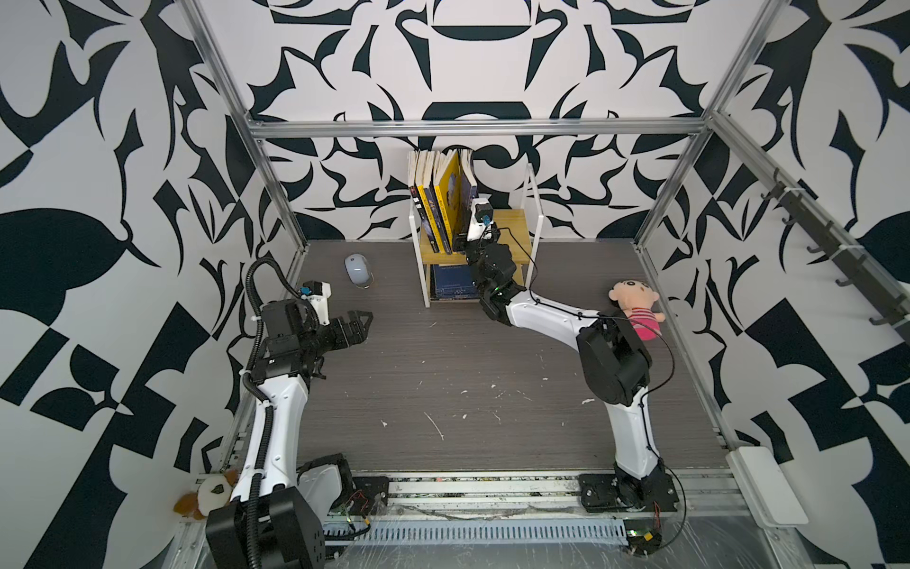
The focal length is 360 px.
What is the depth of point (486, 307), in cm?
73.3
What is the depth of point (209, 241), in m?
0.831
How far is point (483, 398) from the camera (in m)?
0.895
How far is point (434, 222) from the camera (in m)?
0.844
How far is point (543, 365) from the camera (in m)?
0.954
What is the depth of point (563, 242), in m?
1.253
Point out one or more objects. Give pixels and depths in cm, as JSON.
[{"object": "black barcode book on shelf", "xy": [416, 193], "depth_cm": 78.3}]
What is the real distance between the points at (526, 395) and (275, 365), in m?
0.590
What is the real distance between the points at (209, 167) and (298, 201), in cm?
32.1
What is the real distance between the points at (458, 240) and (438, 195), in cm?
11.1
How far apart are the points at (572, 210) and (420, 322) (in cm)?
63.1
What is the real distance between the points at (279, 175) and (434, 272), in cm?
55.6
